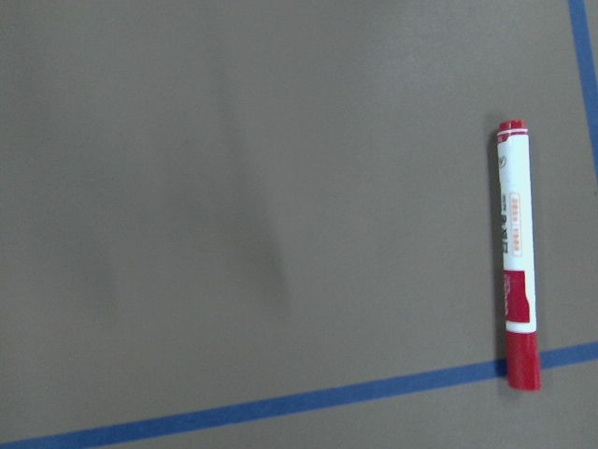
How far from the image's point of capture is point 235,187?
0.772 feet

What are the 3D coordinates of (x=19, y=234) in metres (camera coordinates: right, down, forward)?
(-0.148, 0.004, 0.229)

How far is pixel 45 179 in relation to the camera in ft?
0.756

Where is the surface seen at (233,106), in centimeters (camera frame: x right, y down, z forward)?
(-3.6, -6.5, 23.6)

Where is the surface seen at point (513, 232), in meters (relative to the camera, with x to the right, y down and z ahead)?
(0.113, 0.003, 0.229)

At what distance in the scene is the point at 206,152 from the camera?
0.770ft

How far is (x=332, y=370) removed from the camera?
0.777 feet

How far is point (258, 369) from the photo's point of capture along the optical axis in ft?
0.769

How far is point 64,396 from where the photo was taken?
229 mm

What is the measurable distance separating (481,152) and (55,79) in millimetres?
236

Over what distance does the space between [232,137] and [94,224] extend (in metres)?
0.087

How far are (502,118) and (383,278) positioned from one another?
11.2 cm

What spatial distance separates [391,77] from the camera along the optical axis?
241 millimetres

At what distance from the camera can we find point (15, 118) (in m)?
0.230

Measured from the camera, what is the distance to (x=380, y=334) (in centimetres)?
23.9

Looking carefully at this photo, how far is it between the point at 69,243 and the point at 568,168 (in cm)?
27.9

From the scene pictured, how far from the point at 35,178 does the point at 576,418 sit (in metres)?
0.325

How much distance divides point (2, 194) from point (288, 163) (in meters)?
0.153
